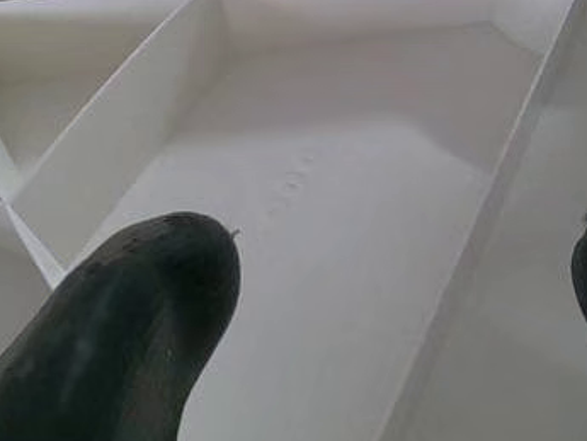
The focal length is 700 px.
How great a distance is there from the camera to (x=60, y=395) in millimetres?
61

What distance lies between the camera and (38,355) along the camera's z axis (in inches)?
2.51

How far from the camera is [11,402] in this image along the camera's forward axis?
0.196ft

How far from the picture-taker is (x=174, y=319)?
8.1 centimetres

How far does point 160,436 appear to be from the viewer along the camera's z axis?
0.250ft

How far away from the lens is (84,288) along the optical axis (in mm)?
73

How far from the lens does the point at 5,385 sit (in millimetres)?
61
